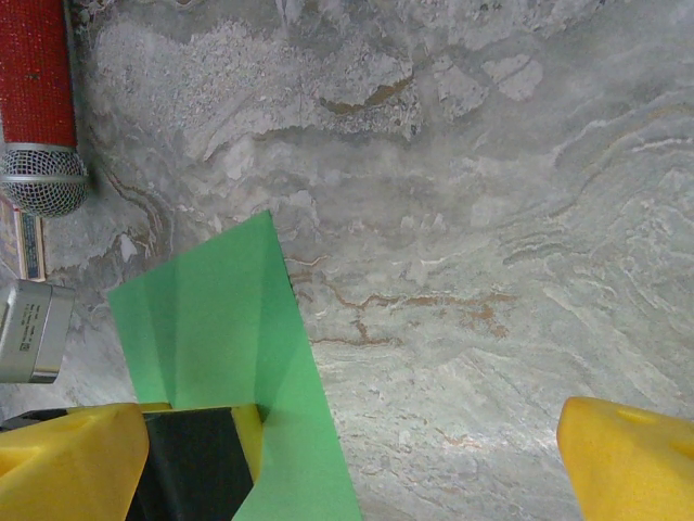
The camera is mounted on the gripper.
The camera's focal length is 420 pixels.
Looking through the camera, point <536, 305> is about 13 cm away.
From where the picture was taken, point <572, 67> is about 11 cm away.
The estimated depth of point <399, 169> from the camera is 15 cm.
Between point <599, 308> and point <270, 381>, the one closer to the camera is point <599, 308>.
